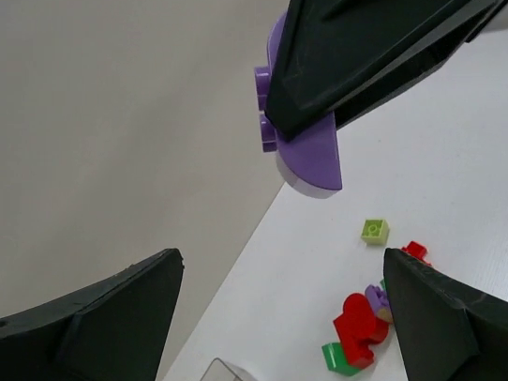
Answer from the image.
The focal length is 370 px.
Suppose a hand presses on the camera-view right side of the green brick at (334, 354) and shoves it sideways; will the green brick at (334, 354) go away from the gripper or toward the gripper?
toward the gripper
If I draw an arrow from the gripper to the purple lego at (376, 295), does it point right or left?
right
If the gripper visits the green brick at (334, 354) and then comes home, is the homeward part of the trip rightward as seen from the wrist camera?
no
